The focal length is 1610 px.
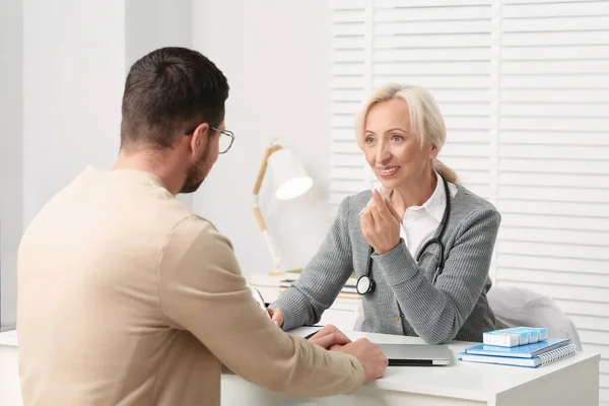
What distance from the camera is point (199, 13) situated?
761 centimetres

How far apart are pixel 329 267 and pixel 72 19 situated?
9.71 feet

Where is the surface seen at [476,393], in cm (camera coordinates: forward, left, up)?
(313, -33, -37)

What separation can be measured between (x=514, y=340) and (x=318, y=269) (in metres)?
1.15

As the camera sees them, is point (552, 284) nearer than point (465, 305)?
No

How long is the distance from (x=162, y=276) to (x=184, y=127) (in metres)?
0.42

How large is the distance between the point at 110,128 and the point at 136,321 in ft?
14.1

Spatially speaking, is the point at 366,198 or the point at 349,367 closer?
the point at 349,367

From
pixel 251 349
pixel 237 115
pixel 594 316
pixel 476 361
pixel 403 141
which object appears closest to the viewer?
pixel 251 349

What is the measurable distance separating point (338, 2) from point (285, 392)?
406cm

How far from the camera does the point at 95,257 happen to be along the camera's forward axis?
9.59 feet

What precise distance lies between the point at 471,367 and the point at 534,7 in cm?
317

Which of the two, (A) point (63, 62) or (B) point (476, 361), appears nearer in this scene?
(B) point (476, 361)

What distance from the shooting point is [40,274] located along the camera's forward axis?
306cm

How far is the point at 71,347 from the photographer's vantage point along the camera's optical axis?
2.97 metres

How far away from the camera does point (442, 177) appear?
4.65 m

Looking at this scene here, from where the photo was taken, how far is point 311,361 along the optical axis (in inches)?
125

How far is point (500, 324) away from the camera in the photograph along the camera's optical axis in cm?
465

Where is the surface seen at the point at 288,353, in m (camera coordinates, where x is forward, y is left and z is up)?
(3.12, 0.03, -0.29)

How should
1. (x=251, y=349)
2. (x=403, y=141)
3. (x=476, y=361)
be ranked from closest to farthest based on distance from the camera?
(x=251, y=349) → (x=476, y=361) → (x=403, y=141)

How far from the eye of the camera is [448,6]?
674cm

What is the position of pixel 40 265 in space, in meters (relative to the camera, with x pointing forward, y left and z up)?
(3.06, 0.50, -0.12)

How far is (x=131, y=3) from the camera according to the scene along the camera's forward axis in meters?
7.07
